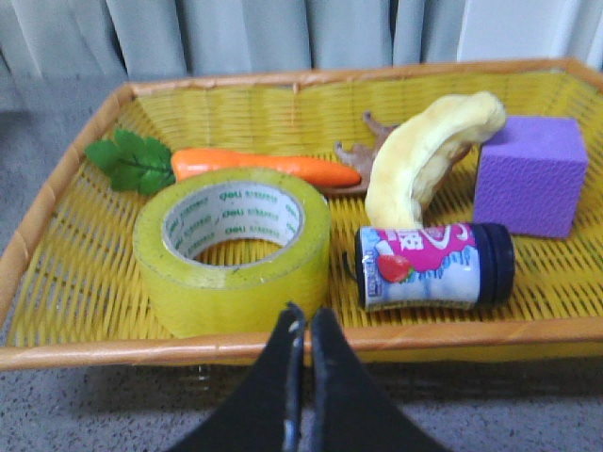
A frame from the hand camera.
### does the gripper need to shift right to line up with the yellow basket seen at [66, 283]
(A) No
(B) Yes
(A)

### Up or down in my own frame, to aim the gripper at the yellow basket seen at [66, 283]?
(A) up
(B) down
(B)

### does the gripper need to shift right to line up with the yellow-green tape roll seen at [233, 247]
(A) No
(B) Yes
(A)

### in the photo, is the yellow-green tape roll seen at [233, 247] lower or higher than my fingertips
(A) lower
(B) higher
(B)

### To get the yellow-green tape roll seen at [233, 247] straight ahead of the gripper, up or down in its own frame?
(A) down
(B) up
(A)

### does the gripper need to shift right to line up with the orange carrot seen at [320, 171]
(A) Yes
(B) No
(A)

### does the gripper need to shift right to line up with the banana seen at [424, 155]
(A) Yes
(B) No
(A)

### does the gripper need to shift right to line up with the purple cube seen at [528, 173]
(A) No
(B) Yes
(B)

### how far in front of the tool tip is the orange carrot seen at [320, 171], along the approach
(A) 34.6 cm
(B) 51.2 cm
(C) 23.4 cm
(C)

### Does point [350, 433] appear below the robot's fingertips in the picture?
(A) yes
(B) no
(A)

